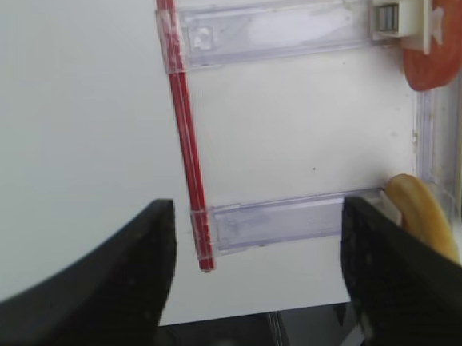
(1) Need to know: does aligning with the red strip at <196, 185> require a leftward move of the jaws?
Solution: Yes
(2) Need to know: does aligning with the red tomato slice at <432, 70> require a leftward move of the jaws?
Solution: No
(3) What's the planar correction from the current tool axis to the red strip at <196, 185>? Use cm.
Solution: 4.3 centimetres left / 6.7 centimetres down
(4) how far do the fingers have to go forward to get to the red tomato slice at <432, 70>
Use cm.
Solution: 11.1 centimetres
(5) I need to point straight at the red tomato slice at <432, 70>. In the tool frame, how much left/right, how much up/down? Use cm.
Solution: 9.7 centimetres right / 2.4 centimetres up
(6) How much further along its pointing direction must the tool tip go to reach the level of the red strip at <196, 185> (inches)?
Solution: 5.8 inches
